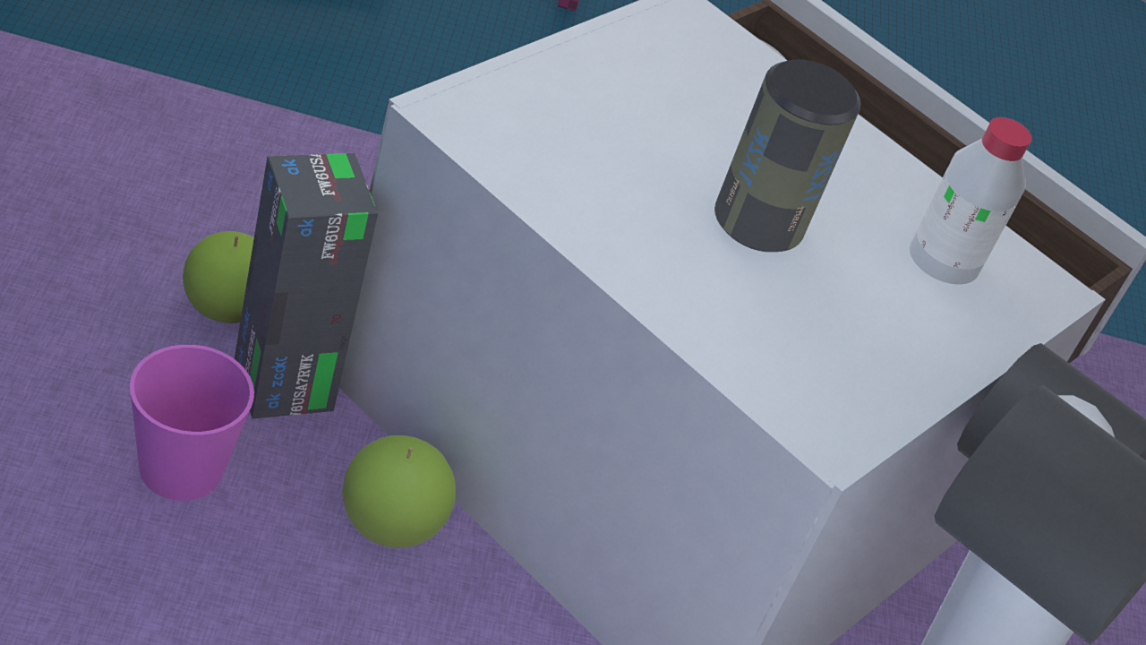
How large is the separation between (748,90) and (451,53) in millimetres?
2049

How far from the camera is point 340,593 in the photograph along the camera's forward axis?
4.299 ft

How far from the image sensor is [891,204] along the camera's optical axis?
1.33 m

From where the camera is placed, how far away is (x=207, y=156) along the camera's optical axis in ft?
5.28

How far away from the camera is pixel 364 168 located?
1.65 m

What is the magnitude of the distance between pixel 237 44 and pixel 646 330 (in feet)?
7.31

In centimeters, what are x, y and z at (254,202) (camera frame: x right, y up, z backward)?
(-27.7, 10.4, -158.2)

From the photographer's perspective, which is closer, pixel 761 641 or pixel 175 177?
pixel 761 641

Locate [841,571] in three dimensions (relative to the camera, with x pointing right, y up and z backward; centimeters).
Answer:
(18.5, -17.2, -125.0)

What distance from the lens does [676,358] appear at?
115.9cm

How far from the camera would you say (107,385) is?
4.579ft

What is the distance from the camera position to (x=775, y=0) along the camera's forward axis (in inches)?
60.98

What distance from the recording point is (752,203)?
122.3 centimetres

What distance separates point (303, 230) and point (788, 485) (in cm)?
39.3

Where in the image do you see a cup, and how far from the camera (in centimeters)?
[191, 405], 135.5 centimeters

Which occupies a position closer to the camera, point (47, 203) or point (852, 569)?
point (852, 569)

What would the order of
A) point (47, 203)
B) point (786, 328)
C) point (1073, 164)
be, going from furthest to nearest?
1. point (1073, 164)
2. point (47, 203)
3. point (786, 328)

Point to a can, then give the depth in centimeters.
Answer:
(786, 155), 118.9 centimeters

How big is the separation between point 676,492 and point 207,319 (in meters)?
0.46
